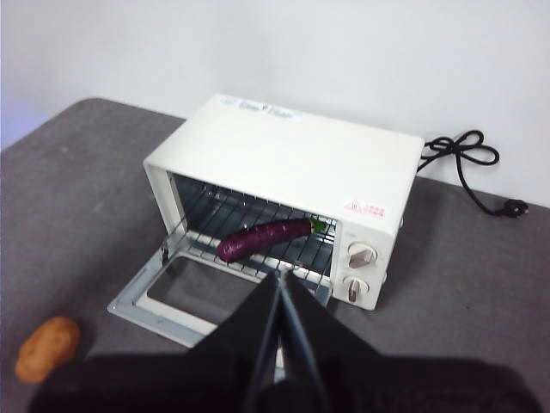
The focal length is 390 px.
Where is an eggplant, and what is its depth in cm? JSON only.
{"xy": [256, 238], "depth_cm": 55.9}
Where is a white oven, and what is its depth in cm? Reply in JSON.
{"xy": [247, 163], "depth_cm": 54.7}
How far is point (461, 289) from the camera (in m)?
0.632
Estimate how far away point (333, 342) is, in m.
0.084
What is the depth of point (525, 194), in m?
0.766
